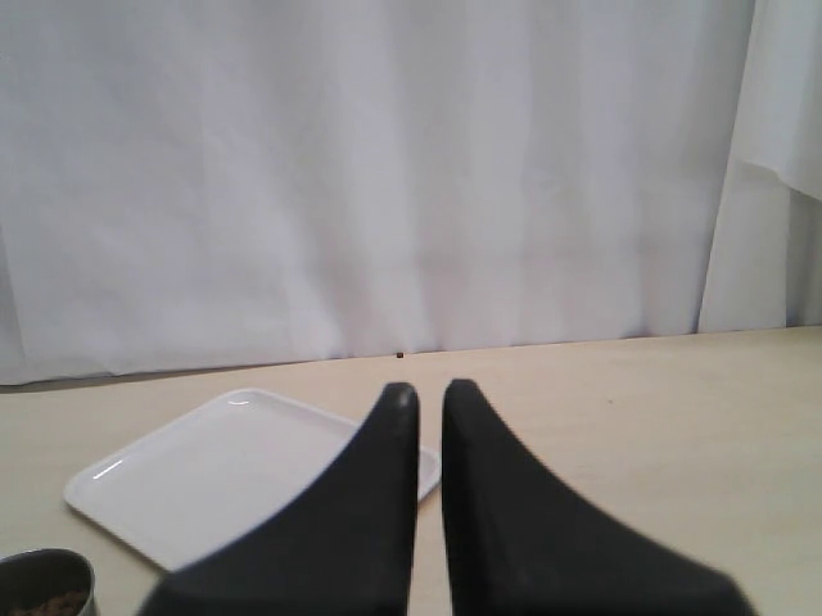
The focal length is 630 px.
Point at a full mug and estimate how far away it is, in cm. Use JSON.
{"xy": [45, 589], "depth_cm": 35.6}
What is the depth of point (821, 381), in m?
0.615
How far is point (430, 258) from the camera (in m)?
0.671
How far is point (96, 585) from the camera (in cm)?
40.4
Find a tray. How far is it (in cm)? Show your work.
Location: (220, 469)
Endpoints: (110, 531), (326, 412)
Size in the image = sqrt((326 - 110)**2 + (531 - 412)**2) = 247 px
Physical size ~ 19.3 cm
Depth = focal length * physical size / size in the image = 630 * 19.3 / 247 = 49.2 cm
